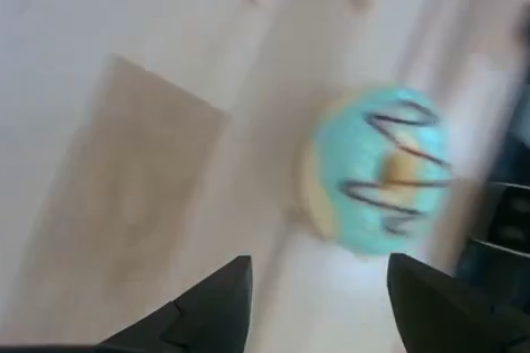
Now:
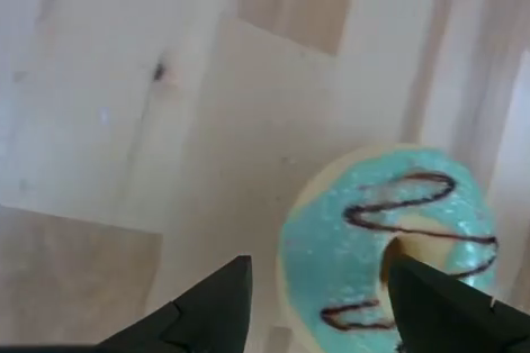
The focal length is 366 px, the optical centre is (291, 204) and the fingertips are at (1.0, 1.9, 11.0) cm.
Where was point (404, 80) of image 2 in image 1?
[400, 47]
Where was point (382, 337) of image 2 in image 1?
[377, 213]
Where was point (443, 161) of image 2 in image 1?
[426, 100]
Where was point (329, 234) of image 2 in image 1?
[356, 128]
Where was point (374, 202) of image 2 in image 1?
[386, 113]
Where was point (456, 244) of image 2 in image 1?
[425, 161]
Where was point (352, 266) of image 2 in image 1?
[366, 156]
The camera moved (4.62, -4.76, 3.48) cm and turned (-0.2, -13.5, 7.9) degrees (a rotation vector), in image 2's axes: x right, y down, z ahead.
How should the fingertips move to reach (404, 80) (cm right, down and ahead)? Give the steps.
Same point in image 1: (400, 47)
Lens distortion: small
With the camera's turn undone = (400, 47) rotated by (0.2, 13.5, -7.9) degrees = (477, 9)
Shift in x = 477 - 404 = 73 px
Pixels from centre = 477 - 291 = 186 px
Depth = (focal length * move right - pixels from centre * move ahead) / shift = (366 * 4.62 - 186 * 3.48) / 73 = (1690.92 - 647.28) / 73 = 1043.64 / 73 = 14.3 cm
Right of the camera = (x - centre x) * depth / focal length = (404 - 291) * 14.3 / 366 = 4.4 cm
Down from the camera = (y - centre y) * depth / focal length = (80 - 204) * 14.3 / 366 = -4.8 cm
From the fingertips = (right, down, depth) - fingertips = (4.4, -4.8, 14.3) - (1.0, 1.9, 11.0) = (3.4, -6.7, 3.3) cm
Would closing now pinch that exact spot? no
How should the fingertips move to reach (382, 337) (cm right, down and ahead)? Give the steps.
Same point in image 1: (377, 213)
Lens distortion: small
With the camera's turn undone = (377, 213) rotated by (0.2, 13.5, -7.9) degrees = (475, 193)
Shift in y = 193 - 337 = -144 px
Pixels from centre = 193 - 204 = -11 px
Depth = (focal length * move down - pixels from centre * move ahead) / shift = (366 * (-4.76) - (-11) * 3.48) / (-144) = (-1742.16 - (-38.28)) / (-144) = -1703.88 / (-144) = 11.8 cm
Right of the camera = (x - centre x) * depth / focal length = (382 - 291) * 11.8 / 366 = 2.9 cm
Down from the camera = (y - centre y) * depth / focal length = (337 - 204) * 11.8 / 366 = 4.3 cm
From the fingertips = (right, down, depth) - fingertips = (2.9, 4.3, 11.8) - (1.0, 1.9, 11.0) = (1.9, 2.4, 0.8) cm
Would closing now pinch that exact spot? no
